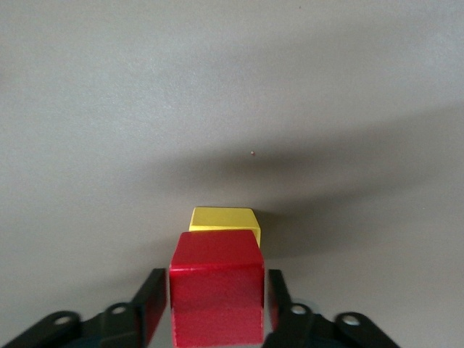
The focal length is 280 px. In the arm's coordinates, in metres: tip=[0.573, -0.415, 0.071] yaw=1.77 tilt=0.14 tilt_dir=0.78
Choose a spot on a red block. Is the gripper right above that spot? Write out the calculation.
Red block: at (216, 290)
Spot straight below the gripper: (216, 283)
Gap right in the image ≈ 0.000 m
Gap up in the image ≈ 0.008 m (as if seen from straight overhead; perspective puts the point's pixel below the landing spot)
Image right, in the arm's axes = (cos(yaw), sin(yaw)) = (cos(1.77), sin(1.77)) = (-0.198, 0.980)
Image up, in the arm's axes = (-sin(yaw), cos(yaw)) = (-0.980, -0.198)
Move = gap right · image right + gap up · image up = 0.000 · (-0.198, 0.980) + 0.008 · (-0.980, -0.198) = (-0.008, -0.002) m
New position = tip + move = (0.573, -0.415) + (-0.008, -0.002) = (0.565, -0.417) m
Distance to move = √((-0.008)² + (-0.002)²) = 0.008 m
Lined up (within 0.02 m)? 0.008 < 0.02, so yes
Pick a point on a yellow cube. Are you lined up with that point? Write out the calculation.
Yellow cube: at (224, 217)
Spot straight below the gripper: (216, 283)
Gap right in the image ≈ 0.007 m
Gap up in the image ≈ 0.021 m
Image right, in the arm's axes = (cos(yaw), sin(yaw)) = (cos(1.77), sin(1.77)) = (-0.198, 0.980)
Image up, in the arm's axes = (-sin(yaw), cos(yaw)) = (-0.980, -0.198)
Move = gap right · image right + gap up · image up = 0.007 · (-0.198, 0.980) + 0.021 · (-0.980, -0.198) = (-0.022, 0.003) m
New position = tip + move = (0.573, -0.415) + (-0.022, 0.003) = (0.551, -0.412) m
Distance to move = √((-0.022)² + 0.003²) = 0.022 m
Lined up (within 0.02 m)? 0.022 ≥ 0.02, so no
